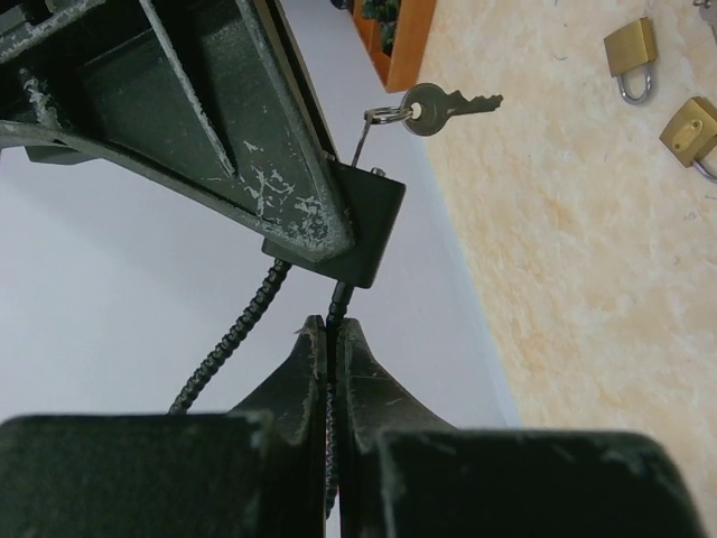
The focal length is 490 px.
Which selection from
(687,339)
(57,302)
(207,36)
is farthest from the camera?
(57,302)

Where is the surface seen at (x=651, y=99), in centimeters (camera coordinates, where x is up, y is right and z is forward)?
(12.8, 22.0, 37.3)

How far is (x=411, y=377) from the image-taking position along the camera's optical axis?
738 millimetres

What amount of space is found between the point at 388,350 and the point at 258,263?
0.239 metres

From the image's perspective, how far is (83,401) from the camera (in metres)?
0.654

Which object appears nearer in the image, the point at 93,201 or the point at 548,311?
the point at 548,311

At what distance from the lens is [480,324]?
0.759 m

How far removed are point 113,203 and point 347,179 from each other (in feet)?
2.331

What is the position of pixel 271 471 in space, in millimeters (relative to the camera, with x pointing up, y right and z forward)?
(-15, -6, 35)

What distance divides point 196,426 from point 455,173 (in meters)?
0.713

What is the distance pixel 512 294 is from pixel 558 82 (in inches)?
10.81

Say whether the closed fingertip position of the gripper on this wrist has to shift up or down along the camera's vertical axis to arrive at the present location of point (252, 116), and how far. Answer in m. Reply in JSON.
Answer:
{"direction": "up", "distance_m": 0.058}

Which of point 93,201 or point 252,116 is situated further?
point 93,201

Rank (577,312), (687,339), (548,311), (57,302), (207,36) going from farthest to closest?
1. (57,302)
2. (548,311)
3. (577,312)
4. (687,339)
5. (207,36)

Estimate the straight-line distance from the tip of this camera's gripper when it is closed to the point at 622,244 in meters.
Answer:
0.378

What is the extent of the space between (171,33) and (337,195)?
5.6cm

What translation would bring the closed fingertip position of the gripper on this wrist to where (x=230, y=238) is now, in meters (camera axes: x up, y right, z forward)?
(0.067, -0.192, 0.592)

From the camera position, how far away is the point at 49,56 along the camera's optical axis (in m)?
0.116

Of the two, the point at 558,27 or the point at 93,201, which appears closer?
the point at 558,27

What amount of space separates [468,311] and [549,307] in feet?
0.695

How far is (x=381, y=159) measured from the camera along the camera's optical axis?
2.661 ft

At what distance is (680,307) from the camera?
39.4 cm

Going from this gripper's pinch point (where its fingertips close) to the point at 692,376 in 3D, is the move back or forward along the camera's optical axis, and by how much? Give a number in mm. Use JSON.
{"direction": "forward", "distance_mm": 250}

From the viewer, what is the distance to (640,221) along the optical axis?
1.350 feet

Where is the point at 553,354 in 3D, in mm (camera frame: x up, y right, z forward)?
(-102, 231, 584)

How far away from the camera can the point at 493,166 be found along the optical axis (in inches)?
24.02

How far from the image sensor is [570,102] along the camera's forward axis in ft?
1.494
